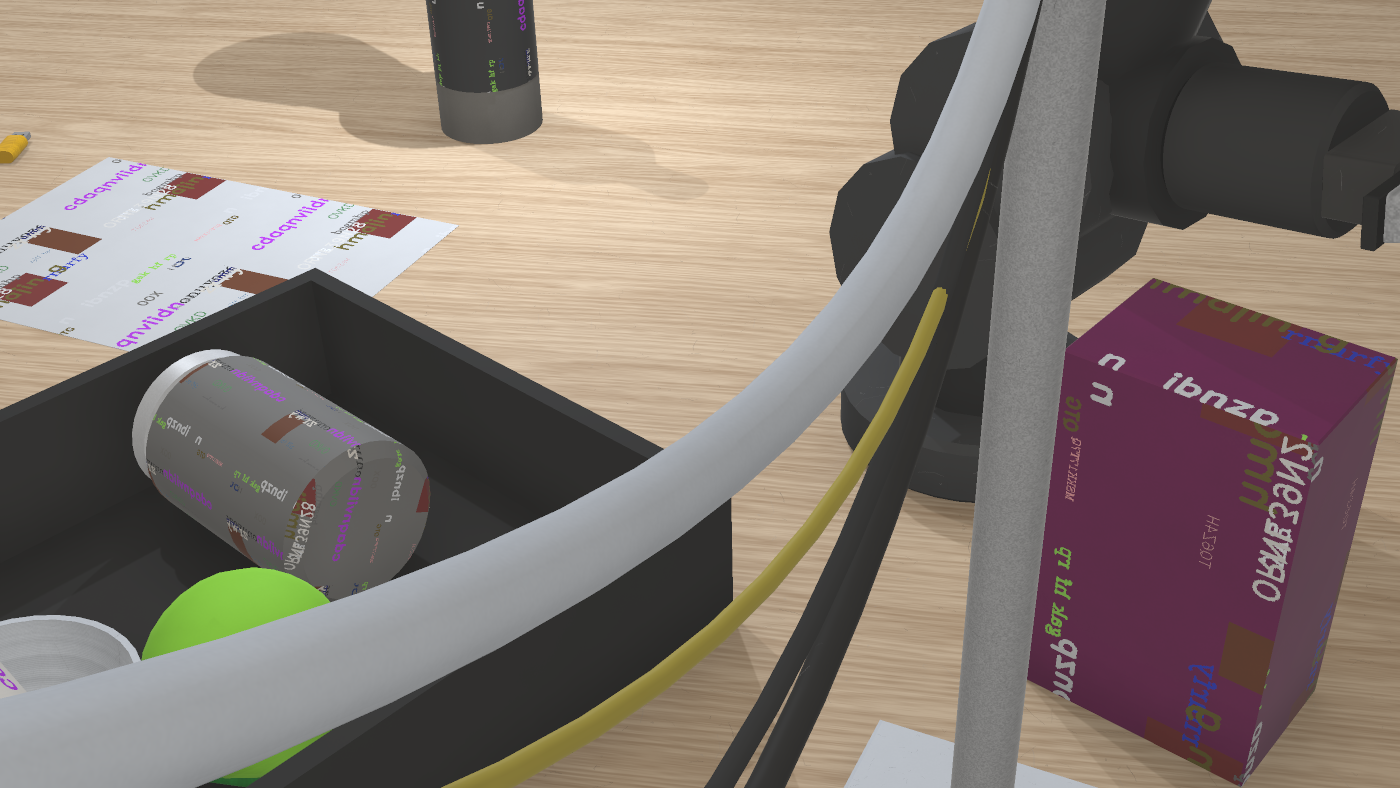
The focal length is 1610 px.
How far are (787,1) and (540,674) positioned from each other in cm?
90.6

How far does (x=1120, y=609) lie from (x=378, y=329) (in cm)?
40.0

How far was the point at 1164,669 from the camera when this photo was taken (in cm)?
64.1

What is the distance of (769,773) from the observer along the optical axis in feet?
1.068

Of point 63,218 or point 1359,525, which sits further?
point 63,218

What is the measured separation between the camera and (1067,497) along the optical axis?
635 millimetres

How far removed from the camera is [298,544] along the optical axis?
699 millimetres

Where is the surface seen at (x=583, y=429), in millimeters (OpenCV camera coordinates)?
(-53, 16, 738)

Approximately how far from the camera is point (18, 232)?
42.37 inches

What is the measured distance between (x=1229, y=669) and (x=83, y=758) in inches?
21.86

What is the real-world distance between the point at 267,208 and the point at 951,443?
1.778 feet

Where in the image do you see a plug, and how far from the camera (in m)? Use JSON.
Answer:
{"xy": [13, 146], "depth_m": 1.171}

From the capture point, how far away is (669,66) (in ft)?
4.243

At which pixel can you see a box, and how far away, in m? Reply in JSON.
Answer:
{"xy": [1201, 520], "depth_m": 0.597}

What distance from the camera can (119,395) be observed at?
2.601 feet

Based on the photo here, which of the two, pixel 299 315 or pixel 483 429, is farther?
pixel 299 315

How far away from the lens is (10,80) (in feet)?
4.276

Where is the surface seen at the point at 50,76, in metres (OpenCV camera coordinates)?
(-0.528, -0.258, 1.309)

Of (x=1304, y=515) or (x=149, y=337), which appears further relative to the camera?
(x=149, y=337)
